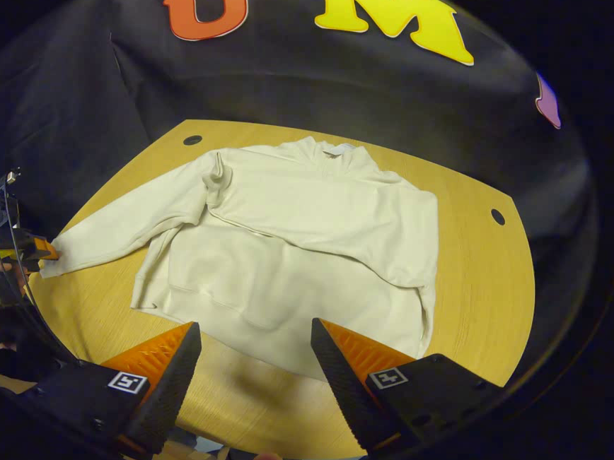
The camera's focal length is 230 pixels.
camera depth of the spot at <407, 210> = 40 centimeters.
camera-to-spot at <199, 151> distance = 50 centimeters.
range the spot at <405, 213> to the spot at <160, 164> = 57 centimeters.
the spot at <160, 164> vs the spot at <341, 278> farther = The spot at <160, 164>.
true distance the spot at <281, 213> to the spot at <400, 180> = 28 centimeters.
